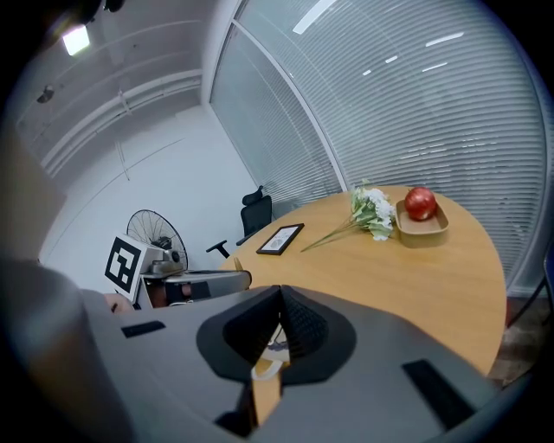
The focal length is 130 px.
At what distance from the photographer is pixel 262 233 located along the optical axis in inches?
31.16

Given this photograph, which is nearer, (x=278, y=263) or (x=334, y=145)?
(x=278, y=263)

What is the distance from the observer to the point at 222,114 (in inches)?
47.75

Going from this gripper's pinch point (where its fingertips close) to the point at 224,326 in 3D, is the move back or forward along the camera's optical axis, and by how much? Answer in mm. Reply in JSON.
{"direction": "back", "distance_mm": 57}

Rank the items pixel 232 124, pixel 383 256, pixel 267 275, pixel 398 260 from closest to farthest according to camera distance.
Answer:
pixel 398 260
pixel 383 256
pixel 267 275
pixel 232 124

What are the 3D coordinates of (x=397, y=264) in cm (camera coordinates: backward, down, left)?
(-19.7, 8.3, -23.3)

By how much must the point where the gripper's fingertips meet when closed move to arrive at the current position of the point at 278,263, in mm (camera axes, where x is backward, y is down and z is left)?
(-319, 86, -5)

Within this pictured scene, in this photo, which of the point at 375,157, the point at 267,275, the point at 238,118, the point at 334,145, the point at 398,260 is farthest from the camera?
the point at 238,118

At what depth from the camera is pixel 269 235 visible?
2.256 ft

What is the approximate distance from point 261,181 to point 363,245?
52.83 inches

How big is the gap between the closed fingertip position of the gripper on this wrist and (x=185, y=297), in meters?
0.108

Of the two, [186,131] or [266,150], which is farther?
[186,131]

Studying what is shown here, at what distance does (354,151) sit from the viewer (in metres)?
0.577

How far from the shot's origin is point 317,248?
0.391 metres

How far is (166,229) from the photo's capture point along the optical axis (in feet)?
3.159

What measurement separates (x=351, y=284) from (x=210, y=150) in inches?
72.94

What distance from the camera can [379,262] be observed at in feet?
0.747

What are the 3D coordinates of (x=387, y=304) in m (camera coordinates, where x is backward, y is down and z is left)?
(-0.152, 0.132, -0.174)

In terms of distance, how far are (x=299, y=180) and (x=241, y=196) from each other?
845 mm

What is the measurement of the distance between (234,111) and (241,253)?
1.386 metres

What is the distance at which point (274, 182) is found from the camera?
129.2 centimetres

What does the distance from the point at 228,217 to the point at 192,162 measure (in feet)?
2.713

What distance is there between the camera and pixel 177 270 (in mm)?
157

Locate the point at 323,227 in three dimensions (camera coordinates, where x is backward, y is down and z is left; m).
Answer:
(-0.481, 0.023, -0.169)

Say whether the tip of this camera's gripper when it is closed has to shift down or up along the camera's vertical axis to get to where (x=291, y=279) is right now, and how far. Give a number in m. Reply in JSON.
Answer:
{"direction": "down", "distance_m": 0.098}

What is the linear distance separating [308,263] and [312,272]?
0.043 m

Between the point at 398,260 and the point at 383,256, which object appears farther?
the point at 383,256
